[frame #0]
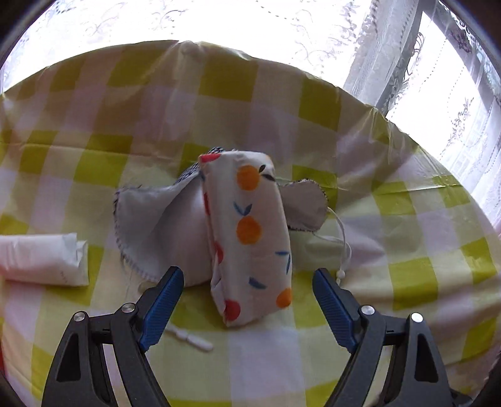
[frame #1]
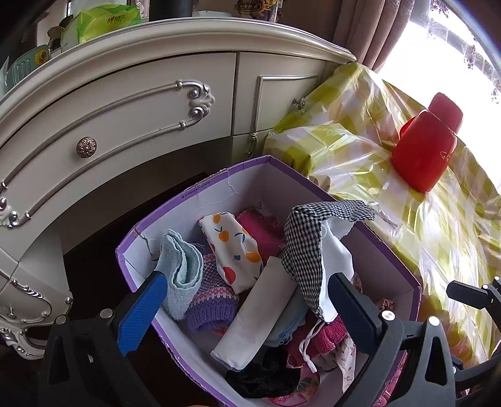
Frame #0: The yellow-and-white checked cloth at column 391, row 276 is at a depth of 15 cm.
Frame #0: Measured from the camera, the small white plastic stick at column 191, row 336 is 12 cm away.
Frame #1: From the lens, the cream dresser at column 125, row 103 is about 17 cm away.
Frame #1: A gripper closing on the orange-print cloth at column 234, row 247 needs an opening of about 5 cm.
